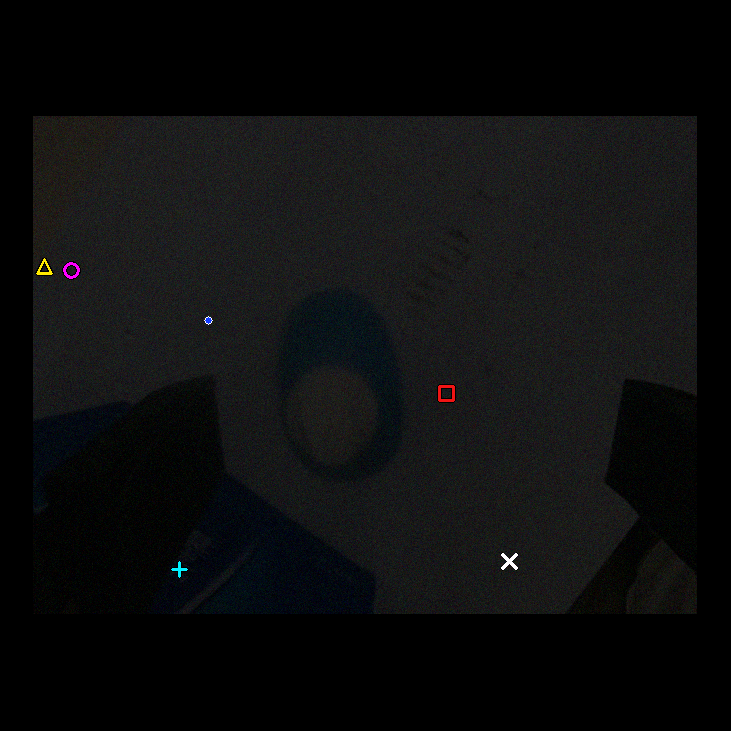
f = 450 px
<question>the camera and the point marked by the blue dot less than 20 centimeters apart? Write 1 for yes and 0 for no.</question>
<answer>0</answer>
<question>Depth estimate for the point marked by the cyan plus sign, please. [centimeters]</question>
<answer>23.6 centimeters</answer>
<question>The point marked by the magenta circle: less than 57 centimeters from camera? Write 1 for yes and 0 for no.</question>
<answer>1</answer>
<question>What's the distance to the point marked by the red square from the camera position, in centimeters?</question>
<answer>34.6 centimeters</answer>
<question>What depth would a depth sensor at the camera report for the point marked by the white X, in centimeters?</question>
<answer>35.2 centimeters</answer>
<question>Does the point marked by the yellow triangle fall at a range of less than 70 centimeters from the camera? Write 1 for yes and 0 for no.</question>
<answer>1</answer>
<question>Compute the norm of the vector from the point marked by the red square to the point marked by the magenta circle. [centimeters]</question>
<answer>31.0 centimeters</answer>
